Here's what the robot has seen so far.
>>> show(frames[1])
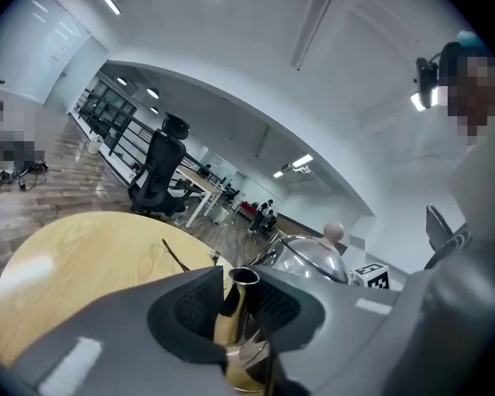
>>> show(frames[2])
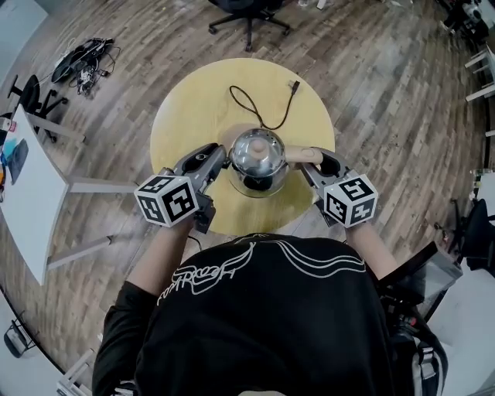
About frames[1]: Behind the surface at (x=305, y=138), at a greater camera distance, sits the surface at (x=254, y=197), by 3.53 meters.
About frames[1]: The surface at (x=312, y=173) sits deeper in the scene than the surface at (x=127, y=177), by 2.07 meters.
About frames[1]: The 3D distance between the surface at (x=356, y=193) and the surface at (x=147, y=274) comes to 2.63 meters.
